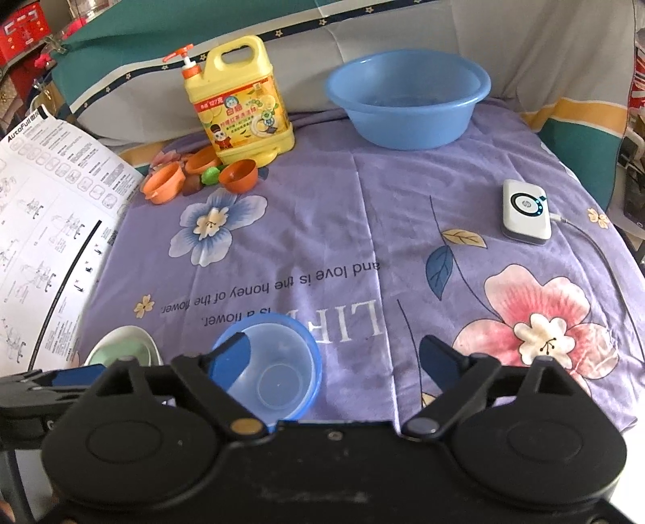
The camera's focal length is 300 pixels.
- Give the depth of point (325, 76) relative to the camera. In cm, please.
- About 51.0 cm from the camera.
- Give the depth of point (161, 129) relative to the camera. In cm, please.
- About 53.9 cm from the camera.
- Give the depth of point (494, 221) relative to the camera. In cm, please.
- About 31.0 cm from the camera.
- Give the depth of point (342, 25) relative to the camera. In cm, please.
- About 42.9 cm from the camera.
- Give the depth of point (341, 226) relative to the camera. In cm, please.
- About 36.0 cm from the camera.
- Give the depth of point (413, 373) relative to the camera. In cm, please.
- About 23.7 cm from the camera.
